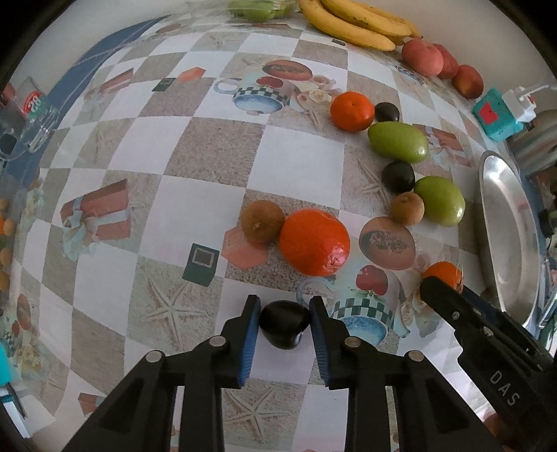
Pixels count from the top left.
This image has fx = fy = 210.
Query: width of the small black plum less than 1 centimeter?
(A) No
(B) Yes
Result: A
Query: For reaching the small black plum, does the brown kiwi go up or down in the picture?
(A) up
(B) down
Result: B
